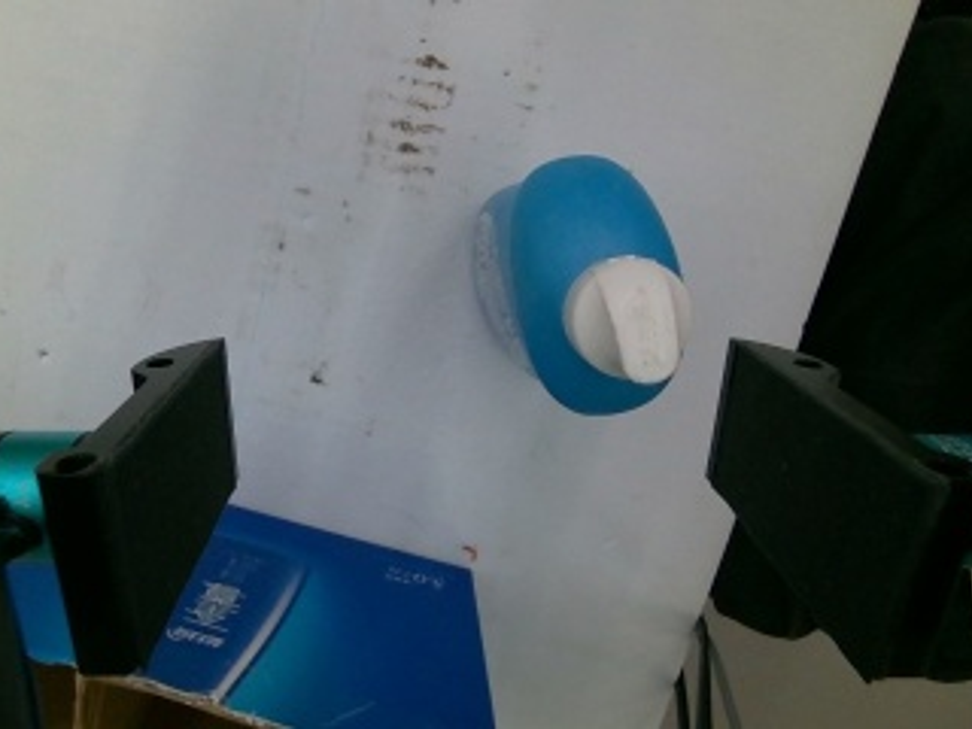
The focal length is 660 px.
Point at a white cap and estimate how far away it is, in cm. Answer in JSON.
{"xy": [627, 296], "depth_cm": 17.2}
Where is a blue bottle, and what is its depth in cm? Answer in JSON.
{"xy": [584, 296], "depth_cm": 17.8}
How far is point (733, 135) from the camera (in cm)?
35.2
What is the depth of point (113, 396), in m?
0.375
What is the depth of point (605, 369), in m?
0.179
